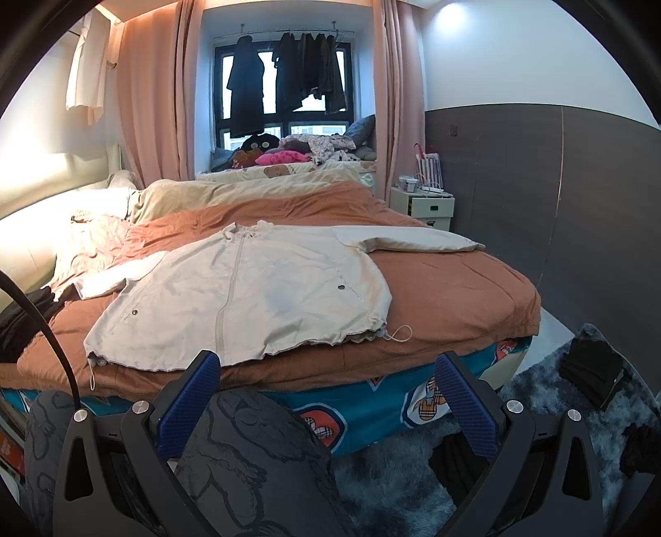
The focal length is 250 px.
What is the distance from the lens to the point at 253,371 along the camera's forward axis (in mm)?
363

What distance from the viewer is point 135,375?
0.317 metres

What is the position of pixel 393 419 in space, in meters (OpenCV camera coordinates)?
(0.136, 0.301, 0.485)

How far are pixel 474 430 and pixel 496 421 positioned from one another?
0.042ft

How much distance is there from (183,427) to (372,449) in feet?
2.246

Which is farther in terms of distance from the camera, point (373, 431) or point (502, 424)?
point (373, 431)

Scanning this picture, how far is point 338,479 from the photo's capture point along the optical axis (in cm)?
51.3

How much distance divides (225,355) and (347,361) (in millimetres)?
187

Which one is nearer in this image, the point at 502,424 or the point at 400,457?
the point at 502,424

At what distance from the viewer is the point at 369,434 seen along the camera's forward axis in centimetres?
48.7

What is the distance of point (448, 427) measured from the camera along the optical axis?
2.053 feet

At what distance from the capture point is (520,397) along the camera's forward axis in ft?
2.156

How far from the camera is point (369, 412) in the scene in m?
0.467

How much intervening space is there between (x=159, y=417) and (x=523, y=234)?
1849 millimetres

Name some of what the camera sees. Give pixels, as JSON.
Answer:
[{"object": "cream zip-up jacket", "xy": [248, 298]}, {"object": "shaggy blue rug", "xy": [558, 393]}, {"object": "white nightstand", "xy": [422, 203]}]

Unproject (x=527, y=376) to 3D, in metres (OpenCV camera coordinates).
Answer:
(0.759, 0.377, 0.735)

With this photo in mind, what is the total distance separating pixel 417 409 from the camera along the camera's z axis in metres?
0.486
